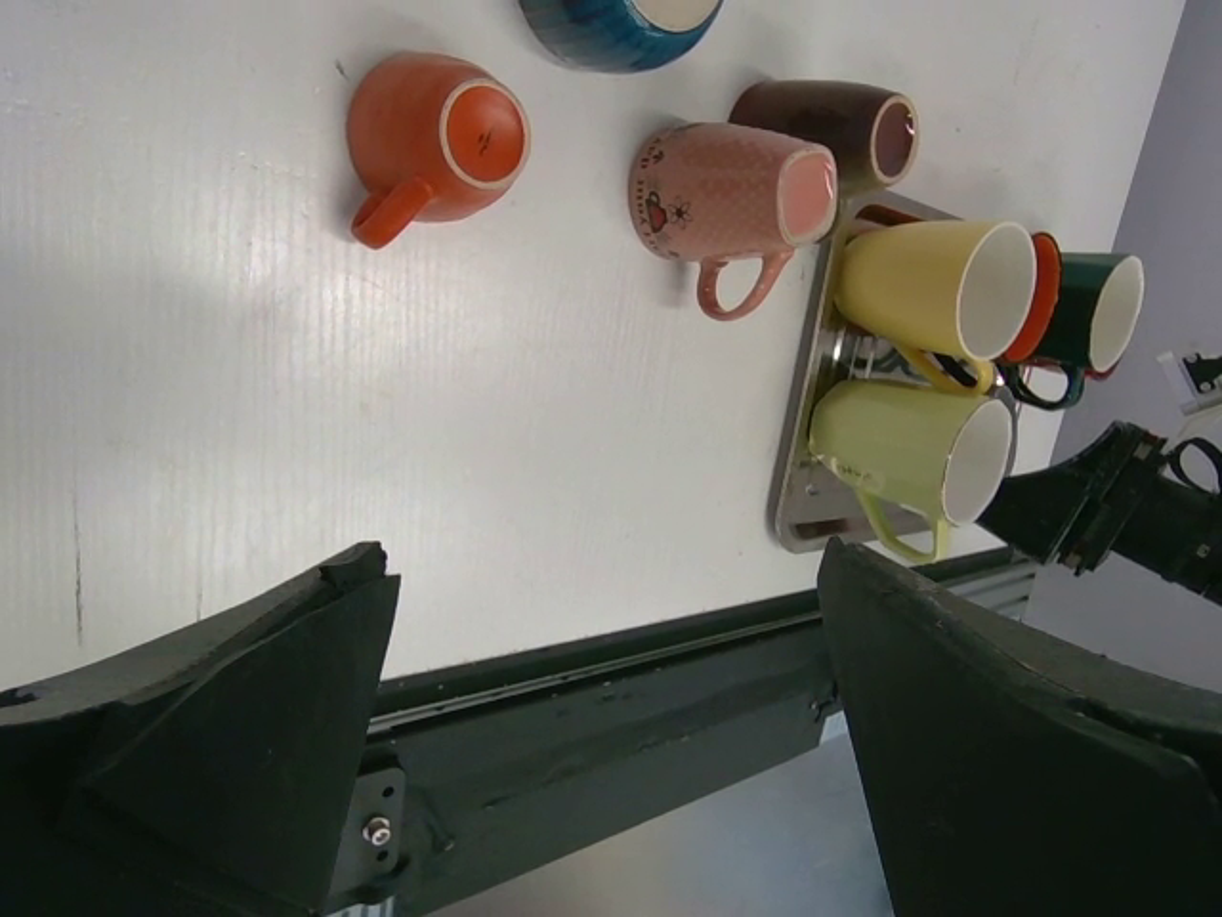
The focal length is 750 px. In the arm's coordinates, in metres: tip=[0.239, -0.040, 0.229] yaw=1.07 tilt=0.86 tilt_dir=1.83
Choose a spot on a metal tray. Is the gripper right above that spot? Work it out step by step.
Metal tray: pixel (816, 507)
Where the gripper would land: (278, 382)
Gap right in the image ≈ 0.361 m
Gap up in the image ≈ -0.145 m
Image right, in the arm's axes = (cos(yaw), sin(yaw)) = (cos(1.07), sin(1.07)) = (0.480, 0.877)
Image up, in the arm's axes = (-sin(yaw), cos(yaw)) = (-0.877, 0.480)
Move = gap right × image right + gap up × image up = 0.361 × (0.480, 0.877) + (-0.145) × (-0.877, 0.480) = (0.300, 0.247) m
Target = tip + move = (0.239, -0.040) + (0.300, 0.247) = (0.539, 0.207) m
Length of the move = √(0.300² + 0.247²) = 0.389 m
Lined up (within 0.02 m)? 0.389 ≥ 0.02, so no
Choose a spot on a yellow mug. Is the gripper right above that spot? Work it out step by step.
Yellow mug: pixel (923, 449)
Where the gripper would land: (278, 382)
Gap right in the image ≈ 0.330 m
Gap up in the image ≈ -0.071 m
Image right, in the arm's axes = (cos(yaw), sin(yaw)) = (cos(1.07), sin(1.07)) = (0.480, 0.877)
Image up, in the arm's axes = (-sin(yaw), cos(yaw)) = (-0.877, 0.480)
Move = gap right × image right + gap up × image up = 0.330 × (0.480, 0.877) + (-0.071) × (-0.877, 0.480) = (0.221, 0.255) m
Target = tip + move = (0.239, -0.040) + (0.221, 0.255) = (0.460, 0.215) m
Length of the move = √(0.221² + 0.255²) = 0.337 m
Lined up (within 0.02 m)? 0.337 ≥ 0.02, so no
